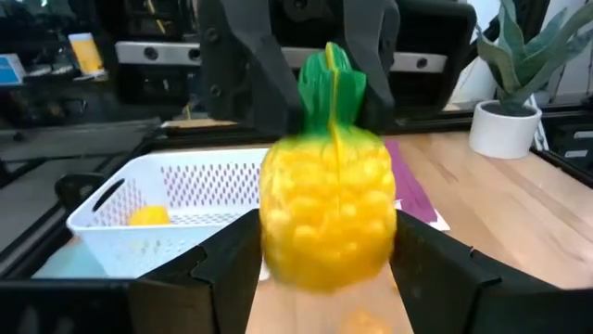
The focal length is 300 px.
(1) Would pulling the white basket seen at (202, 184) to the left bring it closer to the centre of the photo?
[1] no [2] yes
Solution: [1]
(2) Is the claim 'the white basket seen at (202, 184) is not on the left side of the photo' correct?
[1] yes [2] no
Solution: [2]
